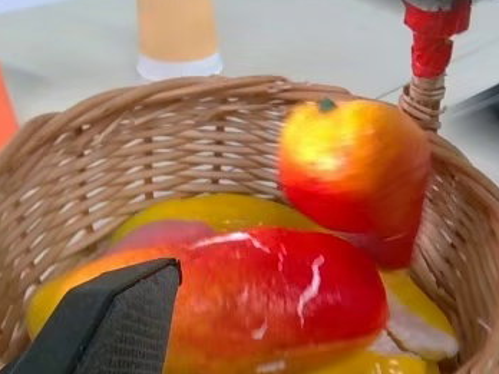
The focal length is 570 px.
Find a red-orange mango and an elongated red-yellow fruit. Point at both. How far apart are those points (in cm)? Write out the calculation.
Red-orange mango: pixel (352, 176), depth ≈ 18.1 cm
Elongated red-yellow fruit: pixel (247, 303), depth ≈ 16.8 cm
Gap in the image plane ≈ 5.0 cm
Depth gap = 18.1 − 16.8 = 1.3 cm
Total distance = √(gap in the image plane² + depth gap²) = √(5.0² + 1.3²) = 5.2 cm
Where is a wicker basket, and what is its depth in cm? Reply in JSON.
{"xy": [462, 308], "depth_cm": 22.0}
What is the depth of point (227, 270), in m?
0.17
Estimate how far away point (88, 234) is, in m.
0.25
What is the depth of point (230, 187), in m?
0.28
